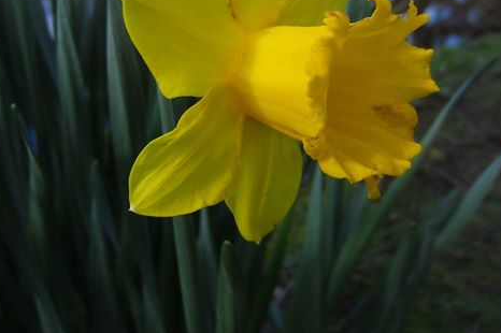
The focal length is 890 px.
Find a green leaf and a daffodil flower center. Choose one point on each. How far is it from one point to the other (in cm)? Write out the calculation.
Green leaf: pixel (390, 194), depth ≈ 33.5 cm
Daffodil flower center: pixel (289, 75), depth ≈ 23.0 cm
Gap across the image ≈ 6.5 cm
Depth gap = 33.5 - 23.0 = 10.5 cm
Distance = sqrt(gap across the image^2 + depth gap^2) = sqrt(6.5^2 + 10.5^2) = 12.3 cm
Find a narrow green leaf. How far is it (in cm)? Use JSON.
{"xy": [472, 199], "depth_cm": 35.4}
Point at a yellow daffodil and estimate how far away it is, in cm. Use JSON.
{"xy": [270, 75], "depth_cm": 23.3}
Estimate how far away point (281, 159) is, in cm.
24.5
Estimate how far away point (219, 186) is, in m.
0.231
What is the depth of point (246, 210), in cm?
23.7
